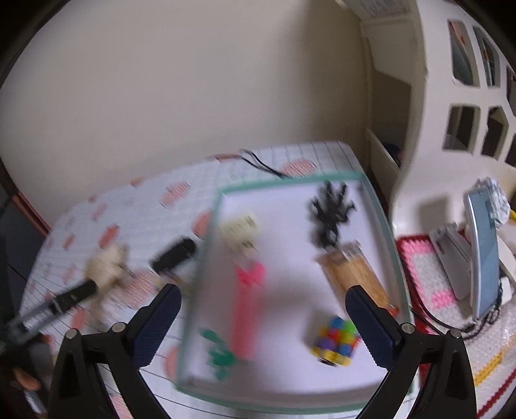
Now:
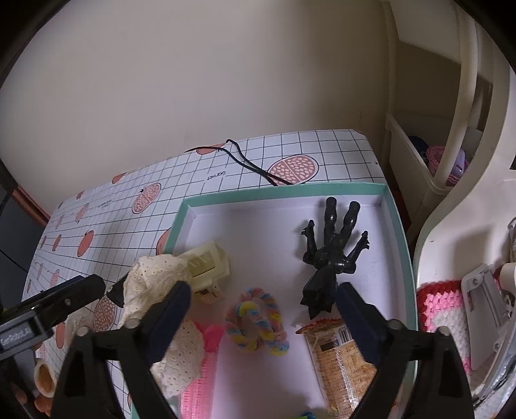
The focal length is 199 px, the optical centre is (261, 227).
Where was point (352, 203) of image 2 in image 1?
[340, 183]
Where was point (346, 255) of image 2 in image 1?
[341, 217]
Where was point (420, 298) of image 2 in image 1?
[398, 245]
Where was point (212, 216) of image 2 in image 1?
[242, 199]
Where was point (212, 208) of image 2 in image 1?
[242, 194]
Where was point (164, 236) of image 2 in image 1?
[200, 217]
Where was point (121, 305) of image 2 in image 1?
[161, 273]
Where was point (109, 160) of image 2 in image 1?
[125, 167]
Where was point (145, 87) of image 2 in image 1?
[170, 102]
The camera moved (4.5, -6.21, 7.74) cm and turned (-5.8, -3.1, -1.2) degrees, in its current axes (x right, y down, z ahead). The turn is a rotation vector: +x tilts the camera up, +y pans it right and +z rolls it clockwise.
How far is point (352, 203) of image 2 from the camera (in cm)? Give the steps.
Same point in image 1: (340, 183)
Lens distortion: too large to triangulate
Depth by eye ≈ 16.8 cm
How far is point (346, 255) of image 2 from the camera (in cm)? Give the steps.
Same point in image 1: (341, 217)
Lens distortion: too large to triangulate
Depth by eye ≈ 16.8 cm
